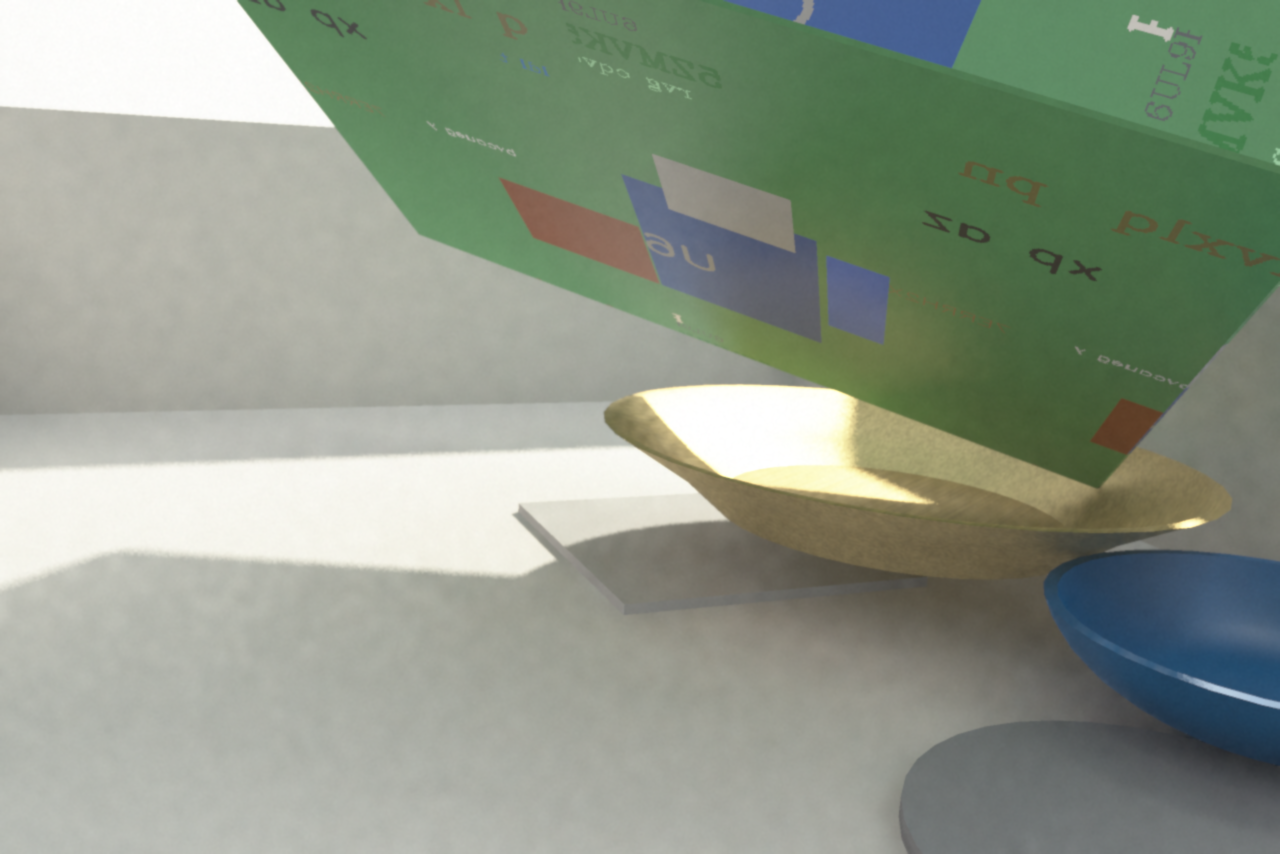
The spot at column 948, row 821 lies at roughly 8.3 inches from the camera.
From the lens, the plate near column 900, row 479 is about 14.9 inches away.
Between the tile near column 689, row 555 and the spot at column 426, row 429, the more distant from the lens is the spot at column 426, row 429.
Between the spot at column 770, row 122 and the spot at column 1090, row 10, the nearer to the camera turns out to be the spot at column 1090, row 10.
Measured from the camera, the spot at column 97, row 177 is 18.5 inches away.
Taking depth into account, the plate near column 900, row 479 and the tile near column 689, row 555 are 3.0 inches apart.
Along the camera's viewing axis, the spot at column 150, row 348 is 19.3 inches out.
